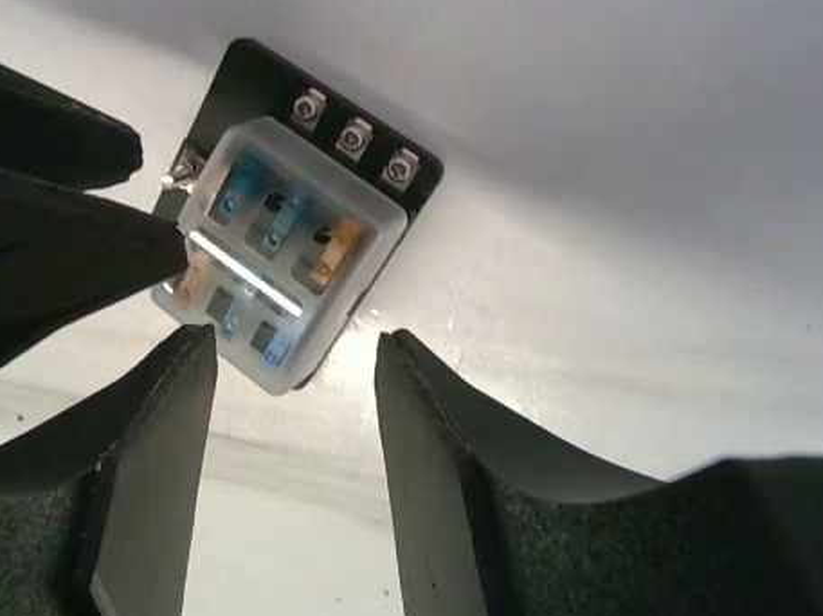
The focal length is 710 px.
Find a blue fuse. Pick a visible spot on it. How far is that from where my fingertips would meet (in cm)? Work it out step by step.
Where the fingertips would meet: pixel (280, 343), depth ~ 14.9 cm
Blue fuse: pixel (296, 202), depth ~ 18.8 cm
Forward = object depth - fingertip depth = 18.8 - 14.9 = 3.9 cm
Right of the fingertips ~ 0.3 cm
Down from the fingertips ~ -3.2 cm
Distance = sqrt(forward**2 + right**2 + down**2) = sqrt(3.9**2 + 0.3**2 + (-3.2)**2) = 5.1 cm
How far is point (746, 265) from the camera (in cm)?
17.3
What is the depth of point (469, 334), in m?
0.204
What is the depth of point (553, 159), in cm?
18.3
